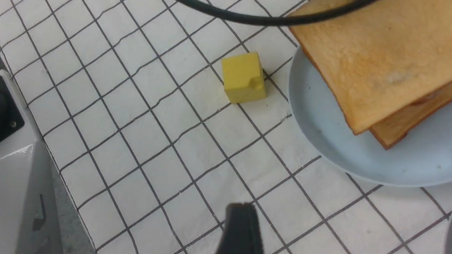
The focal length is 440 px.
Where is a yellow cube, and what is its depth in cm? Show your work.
Location: (244, 78)
Opposite edges: (238, 55), (248, 101)
Size in pixels = √((248 − 238)² + (101 − 55)²) = 47 px
True size ≈ 4.5 cm
Distance = focal length × true size ÷ size in pixels = 440 × 4.5 ÷ 47 = 42.1 cm
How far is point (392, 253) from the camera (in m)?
0.361
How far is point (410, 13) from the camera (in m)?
0.348
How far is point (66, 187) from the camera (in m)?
0.469
